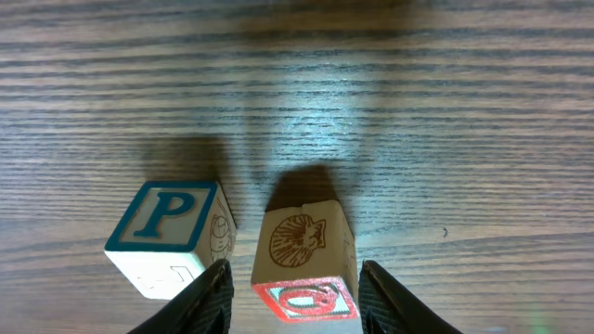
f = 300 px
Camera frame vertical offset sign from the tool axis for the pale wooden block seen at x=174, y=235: up
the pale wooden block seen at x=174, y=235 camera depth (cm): 9
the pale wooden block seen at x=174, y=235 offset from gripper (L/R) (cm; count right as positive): -4
